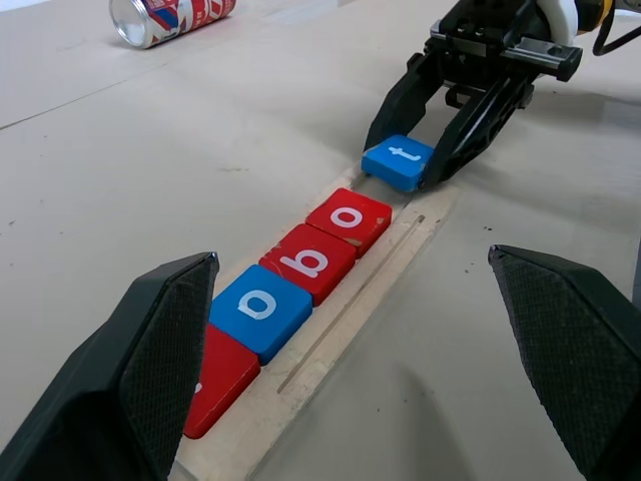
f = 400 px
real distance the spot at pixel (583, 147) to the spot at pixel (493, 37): 4.1 inches
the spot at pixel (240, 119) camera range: 10.7 inches
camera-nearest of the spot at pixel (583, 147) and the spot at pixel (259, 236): the spot at pixel (259, 236)
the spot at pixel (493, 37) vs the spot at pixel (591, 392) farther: the spot at pixel (493, 37)
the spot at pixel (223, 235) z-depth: 7.5 inches
